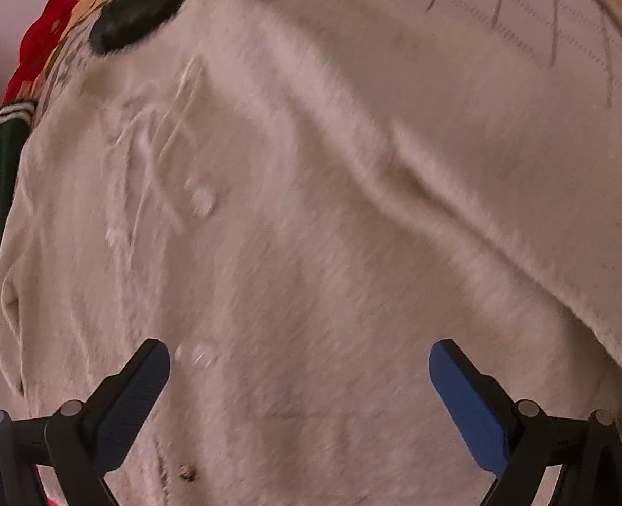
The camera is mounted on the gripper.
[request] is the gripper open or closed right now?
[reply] it's open, with a wide gap between the two fingers.
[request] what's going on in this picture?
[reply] an open gripper with blue-padded fingers is over a fuzzy cream garment with clear buttons, with some red and dark green fabric at the left edge.
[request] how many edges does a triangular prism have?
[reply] nine edges
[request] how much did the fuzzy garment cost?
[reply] can't tell from a photo
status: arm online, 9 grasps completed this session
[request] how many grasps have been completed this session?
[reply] 9 grasps have been completed this session.
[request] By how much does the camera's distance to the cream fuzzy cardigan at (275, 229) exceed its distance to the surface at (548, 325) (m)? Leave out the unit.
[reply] 0.056
